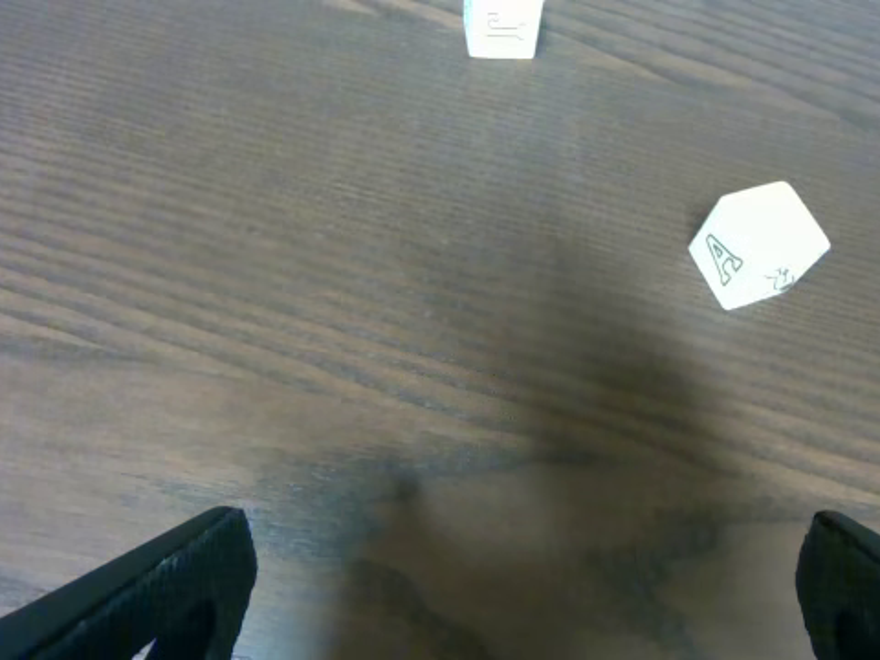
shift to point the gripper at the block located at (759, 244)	Right 79 mm / up 12 mm.
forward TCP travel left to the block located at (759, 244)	117 mm.
